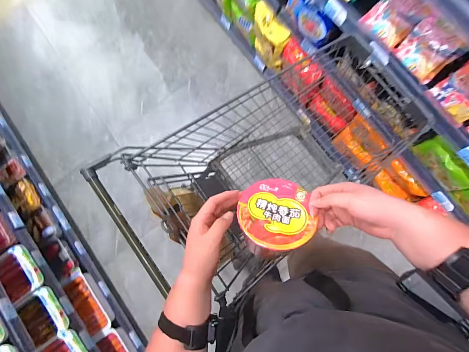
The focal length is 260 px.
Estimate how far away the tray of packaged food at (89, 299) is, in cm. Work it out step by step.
Edge pixels: (75, 271), (109, 328)
Real size ≈ 34.1 cm
Size in pixels = √((109 − 75)² + (328 − 271)²) = 66 px
Distance = focal length × real size / size in pixels = 260 × 34.1 / 66 = 134.3 cm
